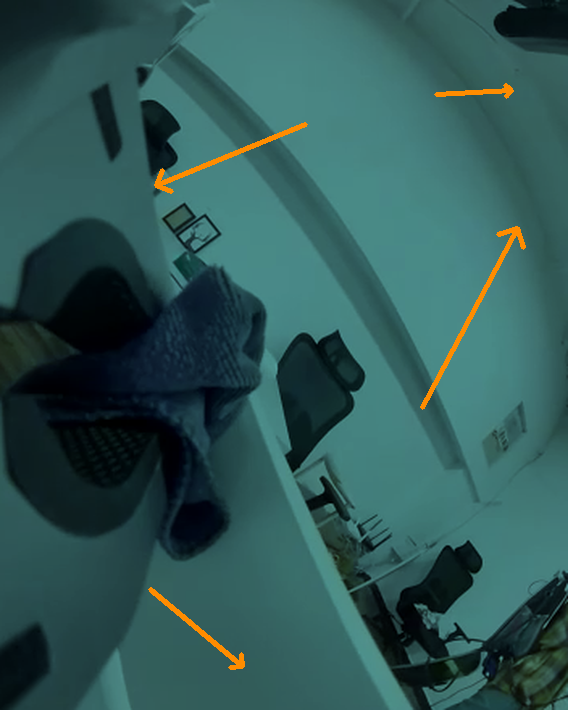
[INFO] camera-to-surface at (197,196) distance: 1.23 m.
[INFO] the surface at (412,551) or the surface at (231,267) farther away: The surface at (412,551).
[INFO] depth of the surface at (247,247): 1.31 m.
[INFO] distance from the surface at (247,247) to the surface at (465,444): 2.05 m.
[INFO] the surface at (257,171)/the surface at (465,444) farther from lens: The surface at (465,444).
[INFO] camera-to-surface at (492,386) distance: 1.46 m.
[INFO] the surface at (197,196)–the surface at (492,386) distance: 2.31 m.
